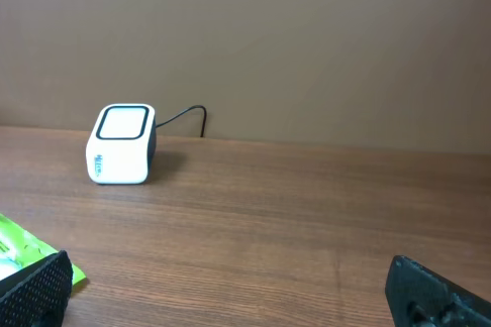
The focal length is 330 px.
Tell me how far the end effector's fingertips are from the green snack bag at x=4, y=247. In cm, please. 34.0 cm.
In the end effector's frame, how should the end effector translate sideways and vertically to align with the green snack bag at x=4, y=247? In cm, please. 23.3 cm to the left and 15.9 cm down.
